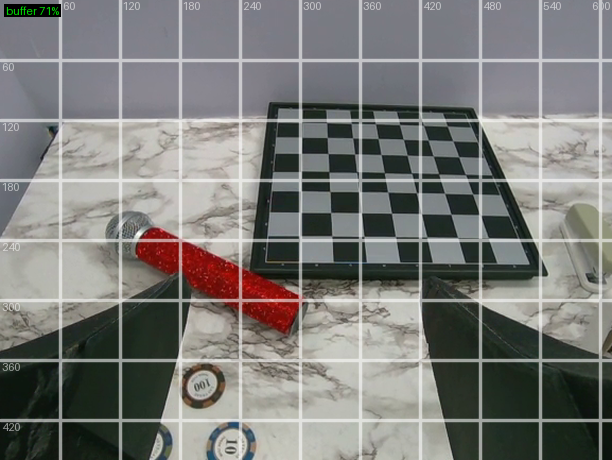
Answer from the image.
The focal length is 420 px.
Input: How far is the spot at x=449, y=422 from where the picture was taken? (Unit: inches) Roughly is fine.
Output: 5
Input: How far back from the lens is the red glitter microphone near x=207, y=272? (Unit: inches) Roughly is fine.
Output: 16
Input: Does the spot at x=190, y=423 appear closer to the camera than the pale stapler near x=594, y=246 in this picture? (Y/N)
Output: Y
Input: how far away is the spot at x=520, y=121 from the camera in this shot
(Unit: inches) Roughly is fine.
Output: 26
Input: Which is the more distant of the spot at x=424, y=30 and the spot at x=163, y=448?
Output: spot at x=424, y=30
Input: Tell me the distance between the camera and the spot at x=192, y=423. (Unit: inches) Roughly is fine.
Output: 14
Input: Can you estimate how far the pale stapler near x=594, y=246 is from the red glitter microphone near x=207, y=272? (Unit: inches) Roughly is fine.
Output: 16
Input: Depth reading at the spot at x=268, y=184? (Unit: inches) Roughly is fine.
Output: 20
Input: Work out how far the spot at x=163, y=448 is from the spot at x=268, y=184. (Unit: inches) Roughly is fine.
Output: 12
